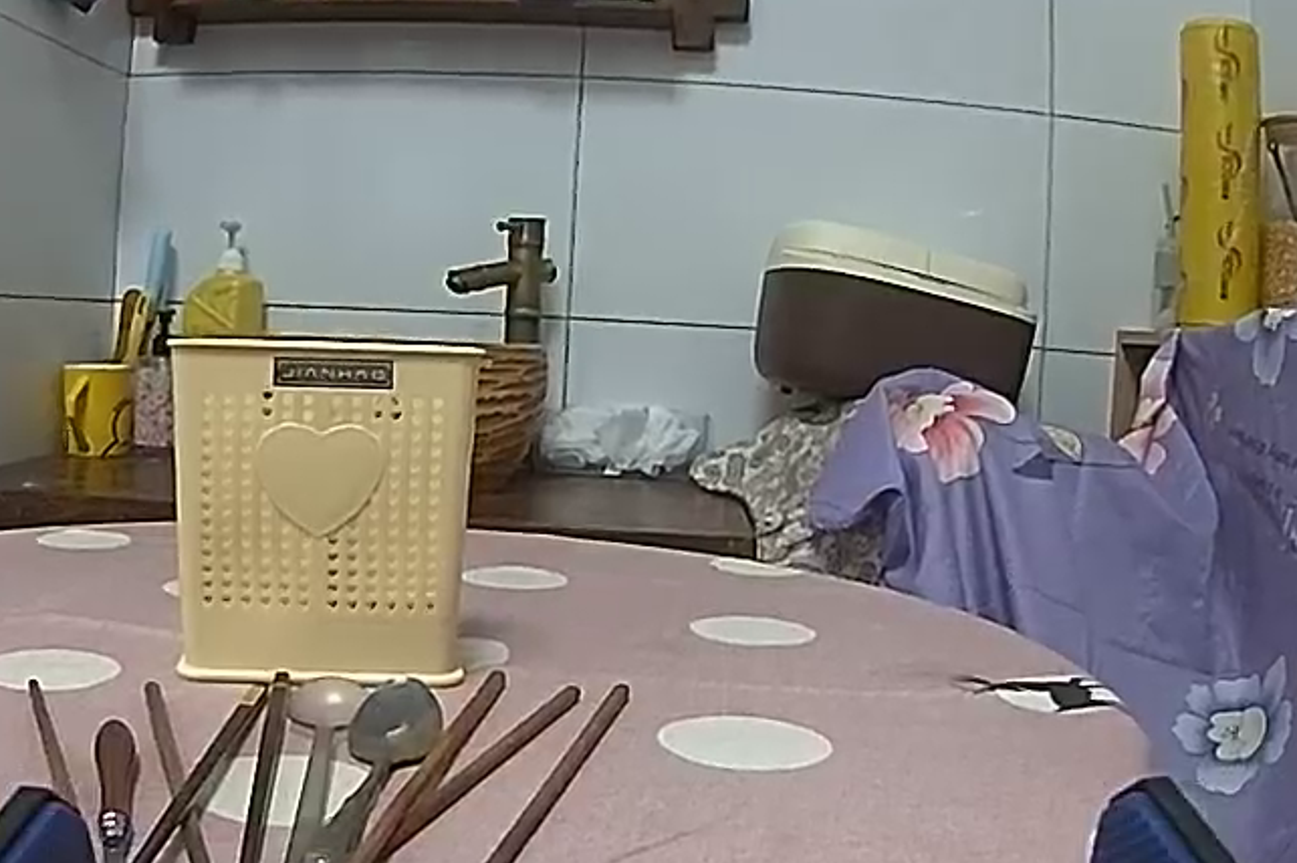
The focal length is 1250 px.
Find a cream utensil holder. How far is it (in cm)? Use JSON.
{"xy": [323, 460], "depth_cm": 53.8}
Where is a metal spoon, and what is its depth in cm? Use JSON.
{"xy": [323, 706], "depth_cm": 48.3}
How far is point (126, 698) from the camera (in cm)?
50.1
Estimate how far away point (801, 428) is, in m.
1.28
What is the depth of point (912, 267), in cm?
126.0
